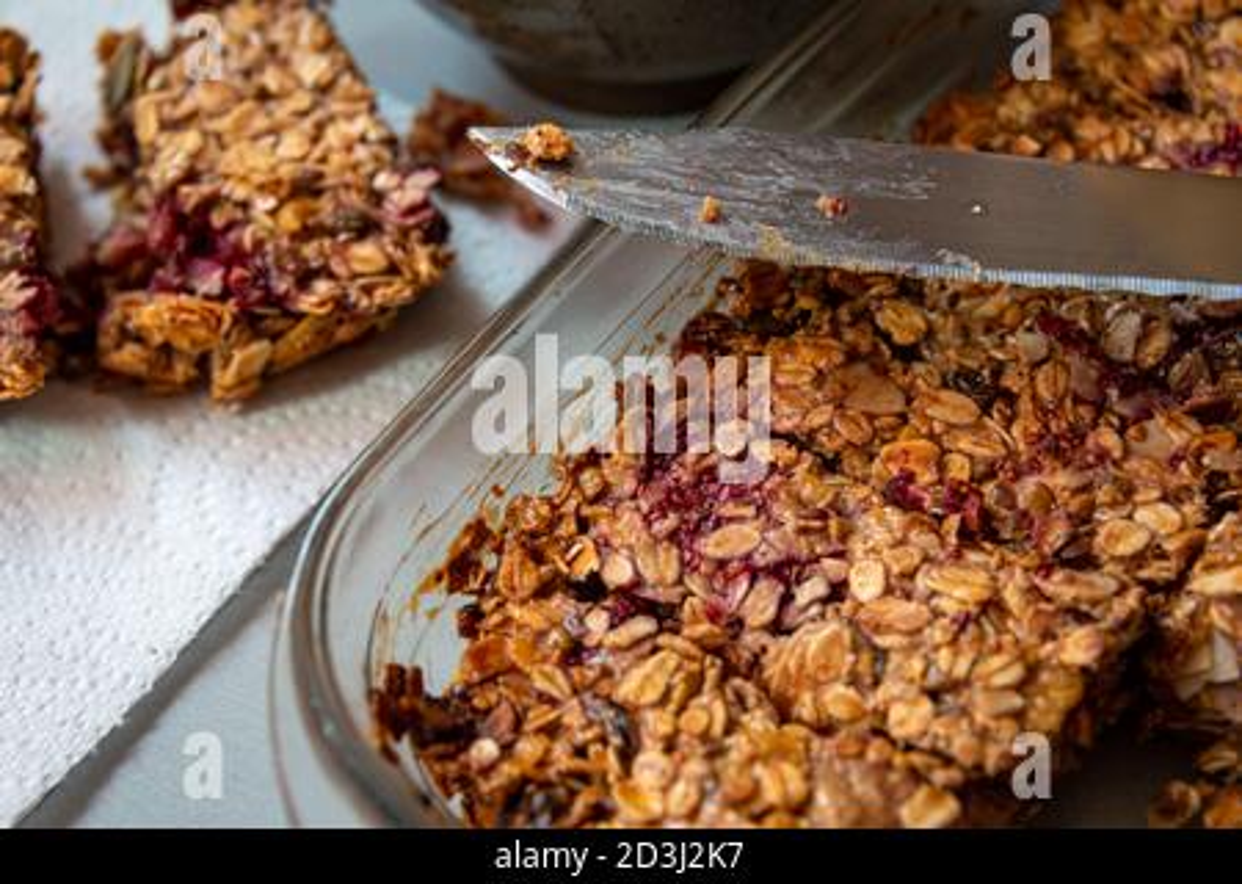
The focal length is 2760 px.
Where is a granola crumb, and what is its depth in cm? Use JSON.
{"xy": [465, 156], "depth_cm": 42.4}
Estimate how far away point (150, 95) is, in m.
0.416
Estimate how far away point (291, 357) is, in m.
0.396
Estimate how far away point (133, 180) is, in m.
0.419
